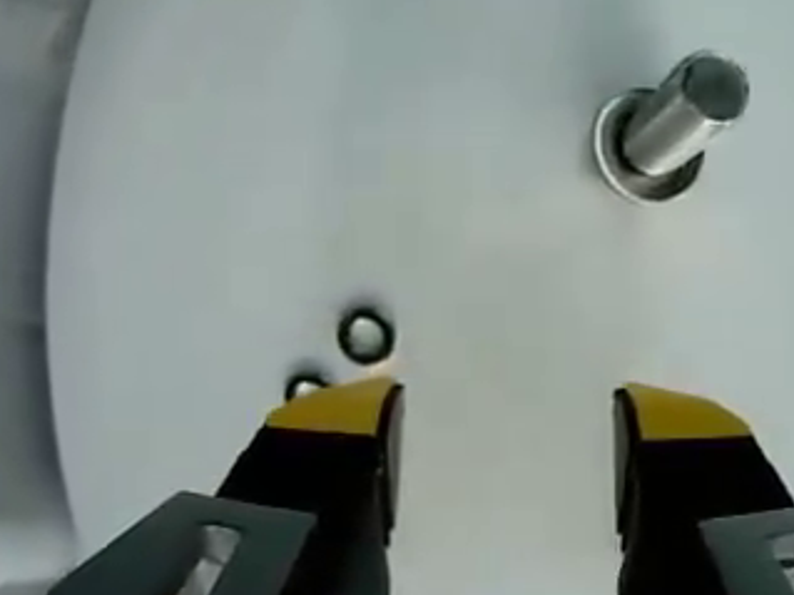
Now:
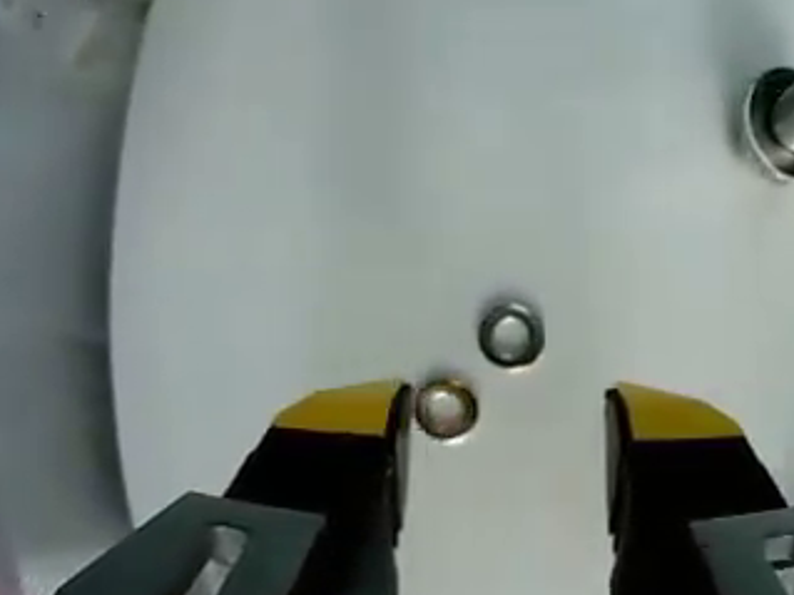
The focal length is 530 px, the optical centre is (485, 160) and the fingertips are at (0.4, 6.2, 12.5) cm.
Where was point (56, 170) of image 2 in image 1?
[2, 167]
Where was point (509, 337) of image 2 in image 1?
[363, 336]
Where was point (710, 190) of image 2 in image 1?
[563, 208]
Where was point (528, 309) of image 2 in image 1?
[383, 312]
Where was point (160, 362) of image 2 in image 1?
[87, 347]
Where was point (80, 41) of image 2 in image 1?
[24, 47]
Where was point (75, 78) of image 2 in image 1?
[20, 82]
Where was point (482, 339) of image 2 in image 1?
[341, 337]
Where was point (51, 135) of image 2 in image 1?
out of view
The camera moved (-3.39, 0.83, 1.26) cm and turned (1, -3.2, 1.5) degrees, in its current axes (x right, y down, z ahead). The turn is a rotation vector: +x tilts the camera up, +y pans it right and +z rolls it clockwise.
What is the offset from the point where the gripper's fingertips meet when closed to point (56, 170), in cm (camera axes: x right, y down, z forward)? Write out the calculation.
Same point in image 1: (2, 167)
Lens distortion: too large to triangulate
Depth by eye ≈ 16.1 cm
Right of the camera ≈ -17.3 cm
Down from the camera ≈ 0.4 cm
Offset = (right, down, depth) - fingertips = (-17.3, 0.4, 16.1) - (0.4, 6.2, 12.5) = (-17.7, -5.8, 3.6) cm
If I closed now, would that point be between the fingertips? no
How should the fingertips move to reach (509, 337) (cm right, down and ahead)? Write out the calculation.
Same point in image 1: (363, 336)
Lens distortion: small
With the camera's turn undone = (363, 336) rotated by (-1, 3.2, -1.5) degrees = (398, 347)
Parallax in x = 398 - 509 = -111 px
Pixels from centre = 398 - 485 = -87 px
Depth = (focal length * move right - pixels from centre * move ahead) / parallax = (530 * (-3.39) - (-87) * 1.26) / (-111) = (-1796.7 - (-109.62)) / (-111) = -1687.08 / (-111) = 15.2 cm
Right of the camera ≈ 0.7 cm
Down from the camera ≈ 5.3 cm
Offset = (right, down, depth) - fingertips = (0.7, 5.3, 15.2) - (0.4, 6.2, 12.5) = (0.3, -0.9, 2.7) cm
If I closed now, would that point be between the fingertips? no
